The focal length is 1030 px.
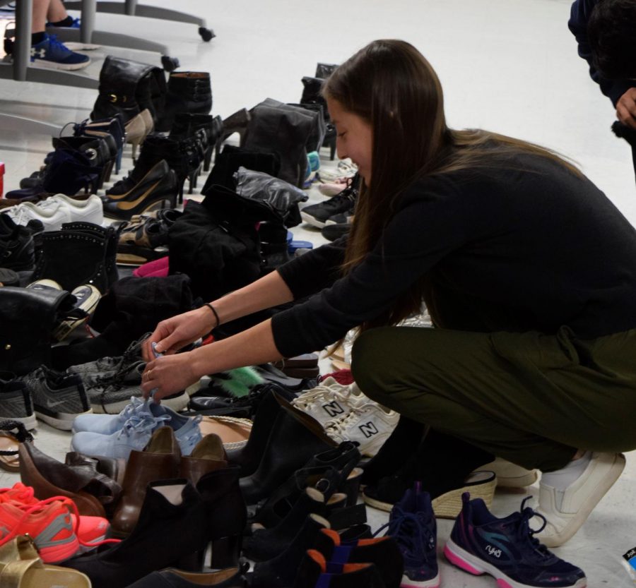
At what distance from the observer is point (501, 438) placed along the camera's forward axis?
2076mm

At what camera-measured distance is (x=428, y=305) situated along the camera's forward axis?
2.21m

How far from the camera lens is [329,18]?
9516 mm

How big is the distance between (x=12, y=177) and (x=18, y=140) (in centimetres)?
63

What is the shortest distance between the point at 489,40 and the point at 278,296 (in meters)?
7.49

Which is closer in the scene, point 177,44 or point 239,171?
point 239,171

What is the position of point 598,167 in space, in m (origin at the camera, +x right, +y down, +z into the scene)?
(1.49, -0.67, 5.45)

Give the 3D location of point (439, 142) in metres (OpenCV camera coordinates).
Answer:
(0.23, -0.29, 1.96)

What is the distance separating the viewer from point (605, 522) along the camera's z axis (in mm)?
2209

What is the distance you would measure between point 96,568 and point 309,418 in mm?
567

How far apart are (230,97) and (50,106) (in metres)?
1.07

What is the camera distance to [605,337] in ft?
6.53

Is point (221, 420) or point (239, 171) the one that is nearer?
point (221, 420)

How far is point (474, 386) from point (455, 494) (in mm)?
264

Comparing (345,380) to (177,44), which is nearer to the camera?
(345,380)

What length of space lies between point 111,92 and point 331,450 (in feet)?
9.96

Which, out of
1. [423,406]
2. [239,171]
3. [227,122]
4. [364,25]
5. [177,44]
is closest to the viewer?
[423,406]

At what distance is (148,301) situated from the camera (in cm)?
263

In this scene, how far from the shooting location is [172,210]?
11.4ft

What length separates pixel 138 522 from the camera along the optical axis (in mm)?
1683

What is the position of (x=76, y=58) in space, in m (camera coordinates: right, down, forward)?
(-1.48, -1.45, 6.33)

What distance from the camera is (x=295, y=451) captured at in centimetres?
203

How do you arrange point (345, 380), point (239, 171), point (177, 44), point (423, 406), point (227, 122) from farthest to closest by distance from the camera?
point (177, 44) > point (227, 122) > point (239, 171) > point (345, 380) > point (423, 406)
